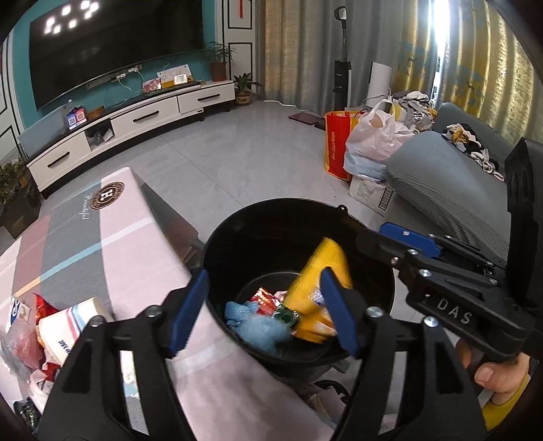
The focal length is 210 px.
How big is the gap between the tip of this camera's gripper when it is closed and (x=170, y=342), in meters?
0.08

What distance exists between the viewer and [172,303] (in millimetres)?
80

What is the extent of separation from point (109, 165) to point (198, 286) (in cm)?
172.5

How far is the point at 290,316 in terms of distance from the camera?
278 mm

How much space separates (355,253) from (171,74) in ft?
6.94

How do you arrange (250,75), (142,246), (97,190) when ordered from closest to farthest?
(142,246) < (97,190) < (250,75)

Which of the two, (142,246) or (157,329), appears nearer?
(157,329)

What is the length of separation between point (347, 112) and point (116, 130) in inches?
66.11

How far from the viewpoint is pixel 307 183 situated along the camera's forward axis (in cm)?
105.5

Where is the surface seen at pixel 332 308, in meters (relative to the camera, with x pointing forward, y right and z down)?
(0.091, 0.034, 0.044)

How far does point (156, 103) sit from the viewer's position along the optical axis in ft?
4.54

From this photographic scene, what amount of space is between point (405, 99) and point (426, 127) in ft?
0.62

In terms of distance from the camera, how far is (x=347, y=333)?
0.227 feet

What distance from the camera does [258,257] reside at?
34.4cm

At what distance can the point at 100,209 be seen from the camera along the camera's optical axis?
0.30 m

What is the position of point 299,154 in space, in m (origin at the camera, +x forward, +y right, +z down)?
(1.290, 0.235, -0.413)

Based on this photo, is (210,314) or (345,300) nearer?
(345,300)

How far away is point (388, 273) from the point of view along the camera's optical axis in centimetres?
21.1

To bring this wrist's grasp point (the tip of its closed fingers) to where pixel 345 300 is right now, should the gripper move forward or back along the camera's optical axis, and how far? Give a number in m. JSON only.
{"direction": "back", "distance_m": 0.049}

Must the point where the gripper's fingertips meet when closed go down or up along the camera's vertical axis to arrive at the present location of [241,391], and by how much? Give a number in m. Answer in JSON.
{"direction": "down", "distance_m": 0.116}

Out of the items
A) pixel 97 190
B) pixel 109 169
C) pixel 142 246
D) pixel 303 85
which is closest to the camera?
pixel 142 246

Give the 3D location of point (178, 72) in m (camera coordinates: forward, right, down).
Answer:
(1.524, -0.809, -1.401)

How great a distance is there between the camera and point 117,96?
126.9 cm

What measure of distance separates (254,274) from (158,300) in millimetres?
210

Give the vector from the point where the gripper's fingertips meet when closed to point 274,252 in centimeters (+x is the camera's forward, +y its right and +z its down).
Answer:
(22.1, 2.0, 2.4)

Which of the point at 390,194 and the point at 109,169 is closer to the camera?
the point at 390,194

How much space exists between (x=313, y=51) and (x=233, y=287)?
2170 millimetres
